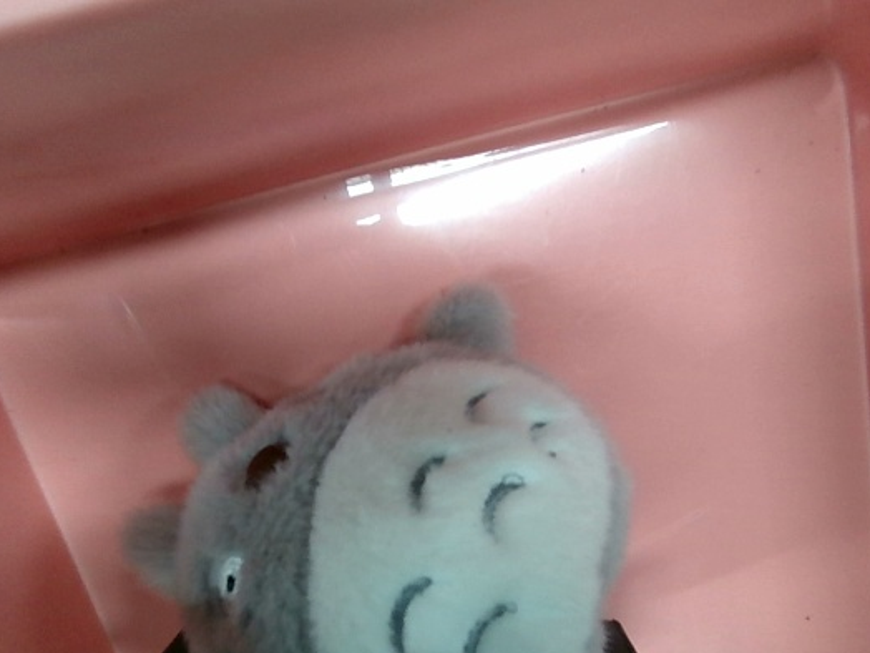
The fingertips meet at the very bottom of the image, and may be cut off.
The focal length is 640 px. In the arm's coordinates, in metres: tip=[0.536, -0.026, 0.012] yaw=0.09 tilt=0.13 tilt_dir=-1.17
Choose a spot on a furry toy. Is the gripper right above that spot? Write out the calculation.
Furry toy: pixel (387, 557)
Going straight down, the gripper lands at: (403, 602)
Offset right in the image ≈ 0.000 m
Offset up in the image ≈ 0.050 m
Image right, in the arm's axes = (cos(yaw), sin(yaw)) = (cos(0.09), sin(0.09)) = (0.996, 0.090)
Image up, in the arm's axes = (-sin(yaw), cos(yaw)) = (-0.090, 0.996)
Move = offset right · image right + offset up · image up = 0.000 · (0.996, 0.090) + 0.050 · (-0.090, 0.996) = (-0.004, 0.050) m
Target = tip + move = (0.536, -0.026) + (-0.004, 0.050) = (0.532, 0.024) m
Length of the move = √((-0.004)² + 0.050²) = 0.050 m
Lined up (within 0.02 m)? 0.050 ≥ 0.02, so no
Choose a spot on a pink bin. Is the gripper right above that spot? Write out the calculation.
Pink bin: pixel (178, 195)
Going straight down, the gripper lands at: (403, 602)
Offset right in the image ≈ -0.047 m
Offset up in the image ≈ 0.108 m
Image right, in the arm's axes = (cos(yaw), sin(yaw)) = (cos(0.09), sin(0.09)) = (0.996, 0.090)
Image up, in the arm's axes = (-sin(yaw), cos(yaw)) = (-0.090, 0.996)
Move = offset right · image right + offset up · image up = -0.047 · (0.996, 0.090) + 0.108 · (-0.090, 0.996) = (-0.057, 0.103) m
Target = tip + move = (0.536, -0.026) + (-0.057, 0.103) = (0.479, 0.077) m
Length of the move = √((-0.057)² + 0.103²) = 0.118 m
Lined up (within 0.02 m)? 0.118 ≥ 0.02, so no
